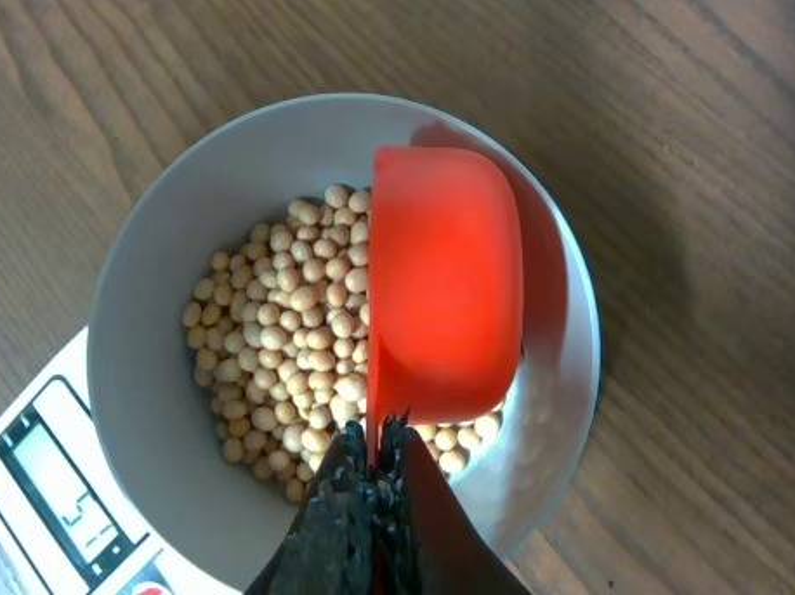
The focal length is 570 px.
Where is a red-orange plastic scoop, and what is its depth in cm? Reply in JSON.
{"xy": [445, 224], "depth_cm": 11.2}
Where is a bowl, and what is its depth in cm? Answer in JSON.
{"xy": [290, 150], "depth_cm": 15.3}
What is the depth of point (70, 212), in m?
0.243
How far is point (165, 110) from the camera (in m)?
0.244
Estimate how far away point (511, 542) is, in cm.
11.8
